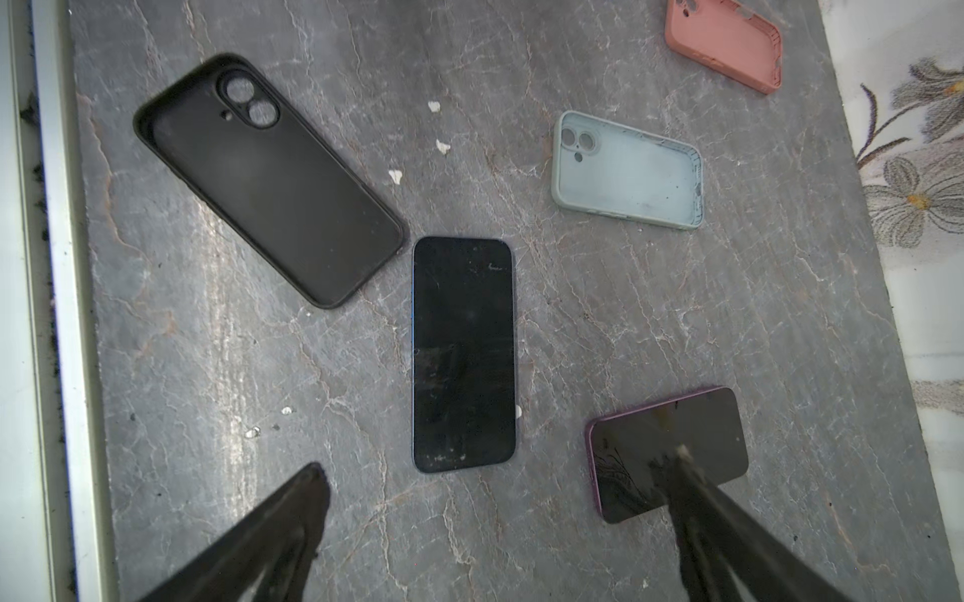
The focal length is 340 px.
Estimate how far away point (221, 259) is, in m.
0.203
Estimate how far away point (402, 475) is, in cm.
22.0
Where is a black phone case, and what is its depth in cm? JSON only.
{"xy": [269, 176], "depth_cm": 21.5}
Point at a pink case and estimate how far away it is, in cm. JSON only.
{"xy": [718, 34], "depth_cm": 35.2}
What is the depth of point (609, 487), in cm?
25.4
